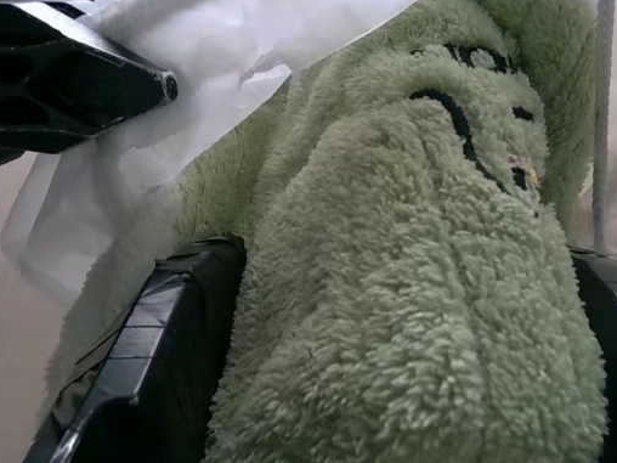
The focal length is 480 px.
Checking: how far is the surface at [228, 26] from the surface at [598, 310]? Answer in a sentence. They're about 86 mm apart.
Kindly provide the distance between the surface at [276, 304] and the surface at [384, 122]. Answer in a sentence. I'd say 31 mm.
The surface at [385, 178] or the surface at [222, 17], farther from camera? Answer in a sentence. I'd go with the surface at [222, 17].
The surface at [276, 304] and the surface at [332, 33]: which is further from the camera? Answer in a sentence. I think the surface at [332, 33].
